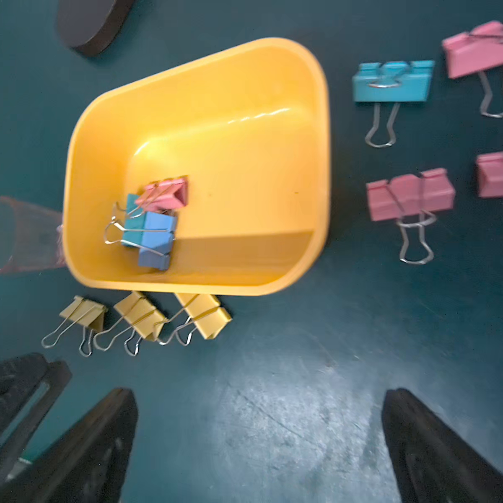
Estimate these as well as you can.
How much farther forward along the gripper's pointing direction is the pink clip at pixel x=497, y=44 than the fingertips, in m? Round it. 0.16 meters
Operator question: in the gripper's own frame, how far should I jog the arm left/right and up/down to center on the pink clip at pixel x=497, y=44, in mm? 161 millimeters to the right, 116 millimeters up
